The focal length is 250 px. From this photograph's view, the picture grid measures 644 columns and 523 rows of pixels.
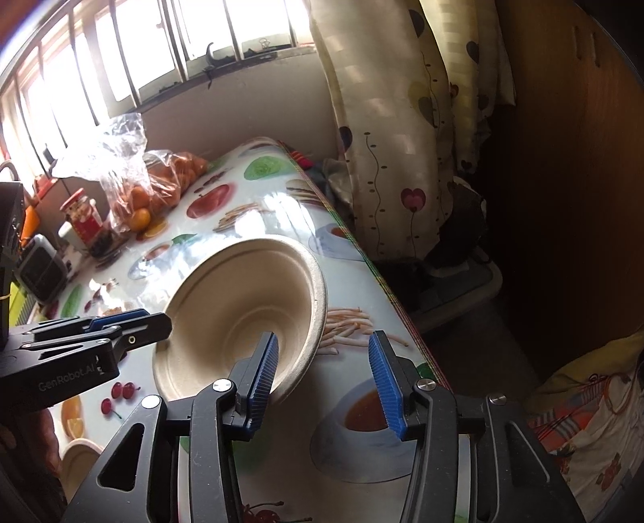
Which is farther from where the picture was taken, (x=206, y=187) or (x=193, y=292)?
(x=206, y=187)

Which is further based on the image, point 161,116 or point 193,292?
point 161,116

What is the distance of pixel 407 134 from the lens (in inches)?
12.28

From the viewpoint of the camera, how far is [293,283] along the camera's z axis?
0.543 ft

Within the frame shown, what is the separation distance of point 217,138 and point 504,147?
0.778 m

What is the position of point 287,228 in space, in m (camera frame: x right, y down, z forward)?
(-0.035, -0.047, 0.253)

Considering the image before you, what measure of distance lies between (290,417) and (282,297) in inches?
3.33

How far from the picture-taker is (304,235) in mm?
241

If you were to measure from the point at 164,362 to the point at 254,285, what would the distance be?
8.8 cm

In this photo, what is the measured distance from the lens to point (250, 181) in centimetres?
34.9

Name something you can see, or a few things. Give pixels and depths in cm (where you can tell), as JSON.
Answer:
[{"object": "beige paper bowl", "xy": [241, 305], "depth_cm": 18.6}, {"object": "small grey appliance", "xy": [40, 270]}, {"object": "curtain", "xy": [382, 120], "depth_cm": 31.5}]

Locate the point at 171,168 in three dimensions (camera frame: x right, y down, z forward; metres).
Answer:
(-0.276, -0.194, 0.366)

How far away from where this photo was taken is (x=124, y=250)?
1.074ft

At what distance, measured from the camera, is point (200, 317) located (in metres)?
0.172

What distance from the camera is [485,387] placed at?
536 mm

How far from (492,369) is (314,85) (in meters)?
0.904

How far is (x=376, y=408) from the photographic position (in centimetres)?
13.1

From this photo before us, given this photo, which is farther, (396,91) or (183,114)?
(183,114)
